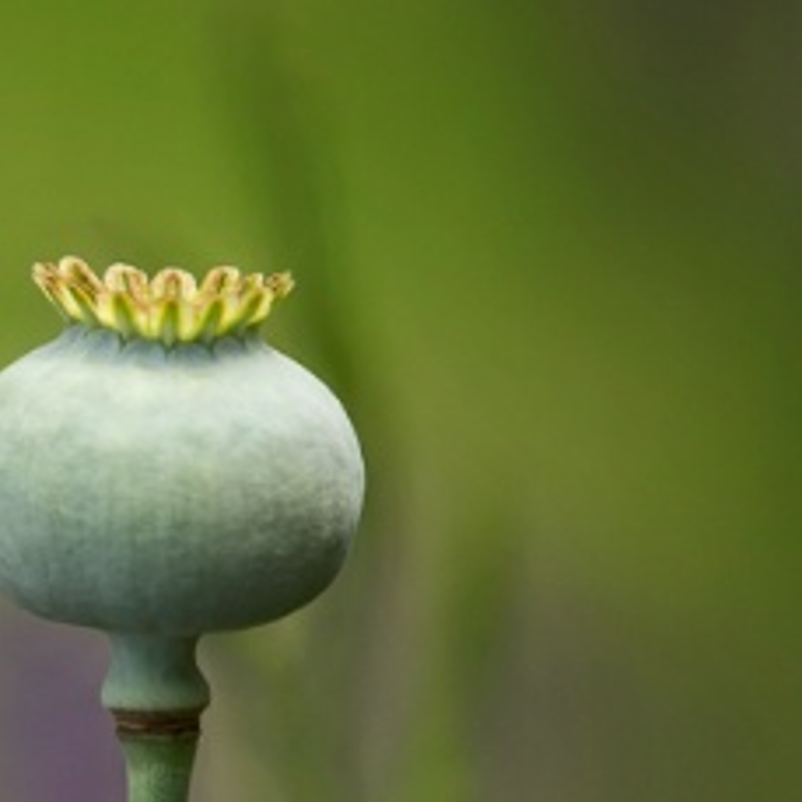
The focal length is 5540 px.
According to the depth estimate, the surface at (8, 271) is 570 mm from the camera.
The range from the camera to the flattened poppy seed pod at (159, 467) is 482 mm.
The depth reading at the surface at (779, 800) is 588 mm.
